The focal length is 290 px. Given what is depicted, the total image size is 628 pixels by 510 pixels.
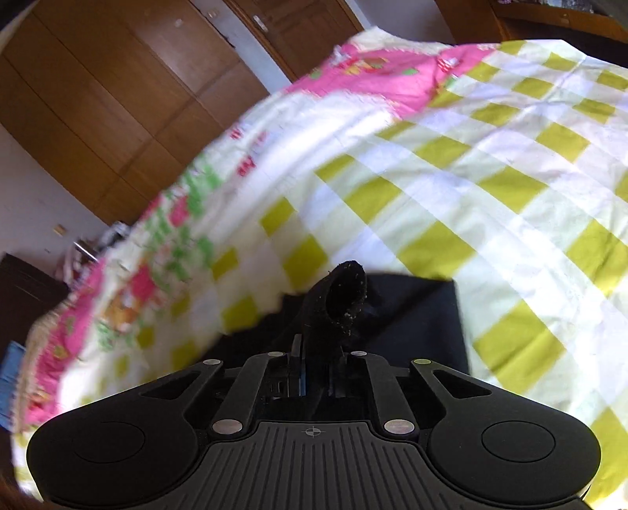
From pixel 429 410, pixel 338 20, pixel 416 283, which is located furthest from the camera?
pixel 338 20

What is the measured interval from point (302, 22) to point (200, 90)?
1168 millimetres

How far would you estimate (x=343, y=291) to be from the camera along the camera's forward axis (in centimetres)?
14.5

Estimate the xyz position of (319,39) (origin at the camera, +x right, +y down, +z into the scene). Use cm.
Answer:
(3.4, -205.8, 201.7)

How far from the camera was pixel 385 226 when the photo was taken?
29.3cm

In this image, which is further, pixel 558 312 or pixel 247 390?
pixel 558 312

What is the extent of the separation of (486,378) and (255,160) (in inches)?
19.59

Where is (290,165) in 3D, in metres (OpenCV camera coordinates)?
(-0.041, -0.172, 0.461)

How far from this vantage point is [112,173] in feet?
5.806

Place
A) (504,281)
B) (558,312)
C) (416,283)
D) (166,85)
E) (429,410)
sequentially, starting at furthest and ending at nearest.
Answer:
(166,85)
(416,283)
(504,281)
(558,312)
(429,410)

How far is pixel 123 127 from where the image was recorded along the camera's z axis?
1601mm

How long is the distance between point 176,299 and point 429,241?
1.377 ft

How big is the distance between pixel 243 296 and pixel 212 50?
6.518ft

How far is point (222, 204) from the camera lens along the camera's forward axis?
0.523 m

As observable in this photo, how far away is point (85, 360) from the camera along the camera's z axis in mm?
568

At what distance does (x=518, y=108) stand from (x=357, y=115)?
0.849 ft

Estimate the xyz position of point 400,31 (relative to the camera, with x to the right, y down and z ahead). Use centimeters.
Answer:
(70.5, -197.4, 175.7)

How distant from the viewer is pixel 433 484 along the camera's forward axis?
0.038 meters

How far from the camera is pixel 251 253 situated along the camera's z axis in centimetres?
41.7

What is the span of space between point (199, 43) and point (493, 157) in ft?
6.820

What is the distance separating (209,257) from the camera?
1.565ft

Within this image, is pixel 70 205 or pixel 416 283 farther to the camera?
pixel 70 205

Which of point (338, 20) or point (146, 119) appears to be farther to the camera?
point (338, 20)
